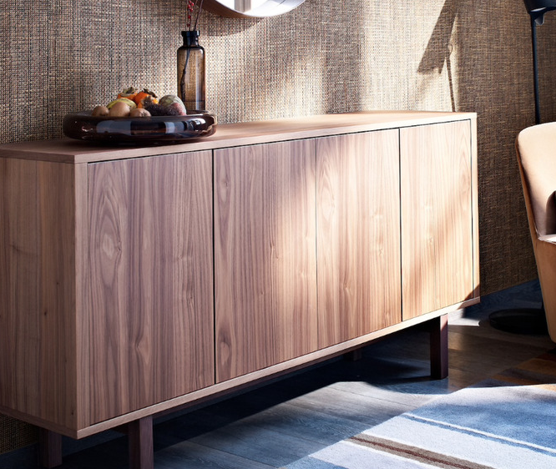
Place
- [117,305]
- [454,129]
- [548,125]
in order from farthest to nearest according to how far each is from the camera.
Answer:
1. [548,125]
2. [454,129]
3. [117,305]

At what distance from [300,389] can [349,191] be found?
76 centimetres

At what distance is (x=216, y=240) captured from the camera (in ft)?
6.73

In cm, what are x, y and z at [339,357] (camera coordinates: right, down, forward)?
(22, 44, 313)

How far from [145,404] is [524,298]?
2.49 m

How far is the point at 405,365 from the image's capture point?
3.05 metres

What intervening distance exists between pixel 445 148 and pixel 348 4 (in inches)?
25.8

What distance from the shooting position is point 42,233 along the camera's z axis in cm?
185

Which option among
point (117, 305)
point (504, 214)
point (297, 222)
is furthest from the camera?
point (504, 214)

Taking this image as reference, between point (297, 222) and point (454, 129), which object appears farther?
point (454, 129)

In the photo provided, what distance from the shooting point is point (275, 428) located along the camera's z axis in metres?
2.47

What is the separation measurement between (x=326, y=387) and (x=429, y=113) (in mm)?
943

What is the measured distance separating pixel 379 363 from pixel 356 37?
1.14 metres

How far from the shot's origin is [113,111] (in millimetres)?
1950

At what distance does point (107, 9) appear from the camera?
226 centimetres

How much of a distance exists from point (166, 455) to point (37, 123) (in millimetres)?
914

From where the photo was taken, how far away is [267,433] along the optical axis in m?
2.44

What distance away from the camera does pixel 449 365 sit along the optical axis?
9.99 feet

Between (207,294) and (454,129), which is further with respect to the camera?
(454,129)

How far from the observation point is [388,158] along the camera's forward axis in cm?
251

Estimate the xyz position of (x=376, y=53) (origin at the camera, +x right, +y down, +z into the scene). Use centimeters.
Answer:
(35, -65, 313)

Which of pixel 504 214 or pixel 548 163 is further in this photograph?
pixel 504 214

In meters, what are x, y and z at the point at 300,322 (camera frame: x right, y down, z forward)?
(0.06, 0.23, 2.31)
